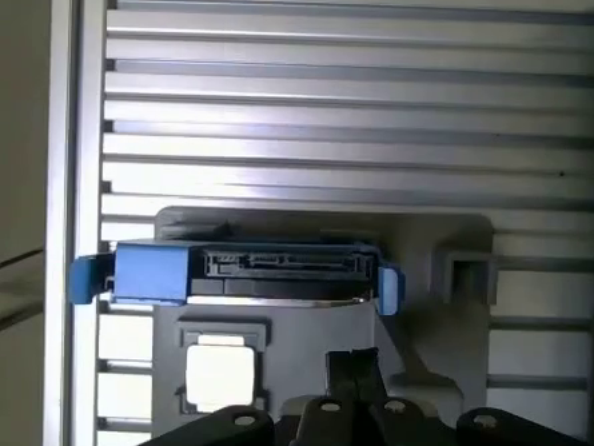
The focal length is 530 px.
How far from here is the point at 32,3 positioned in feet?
3.860

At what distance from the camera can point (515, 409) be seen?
1.129 feet

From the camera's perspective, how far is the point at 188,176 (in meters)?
0.346

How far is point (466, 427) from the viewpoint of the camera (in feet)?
0.352

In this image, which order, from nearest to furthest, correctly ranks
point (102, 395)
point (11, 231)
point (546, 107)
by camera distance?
point (546, 107)
point (102, 395)
point (11, 231)

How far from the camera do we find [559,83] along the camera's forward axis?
330mm

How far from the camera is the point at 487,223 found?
0.335m

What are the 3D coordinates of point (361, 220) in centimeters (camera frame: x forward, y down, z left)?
(33.9, -0.1, -4.1)

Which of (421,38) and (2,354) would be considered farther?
(2,354)

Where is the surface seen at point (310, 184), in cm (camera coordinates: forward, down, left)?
(34.2, -2.5, -0.9)

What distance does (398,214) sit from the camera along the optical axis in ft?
1.106

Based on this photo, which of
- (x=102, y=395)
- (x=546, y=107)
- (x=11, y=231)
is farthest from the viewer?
(x=11, y=231)

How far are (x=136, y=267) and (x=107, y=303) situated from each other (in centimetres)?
18.5

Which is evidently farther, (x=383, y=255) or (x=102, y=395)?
(x=102, y=395)

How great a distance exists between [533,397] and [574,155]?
159mm

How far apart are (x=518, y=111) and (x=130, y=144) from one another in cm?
25.2

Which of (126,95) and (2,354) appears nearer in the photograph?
(126,95)

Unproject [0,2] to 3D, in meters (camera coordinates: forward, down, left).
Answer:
(1.182, -0.497, 0.665)

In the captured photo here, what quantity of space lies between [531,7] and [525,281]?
0.575ft

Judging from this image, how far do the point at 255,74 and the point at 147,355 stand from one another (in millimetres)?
198

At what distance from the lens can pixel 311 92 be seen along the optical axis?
33.9cm

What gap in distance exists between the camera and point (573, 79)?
0.330 meters

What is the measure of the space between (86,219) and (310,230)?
0.149 metres
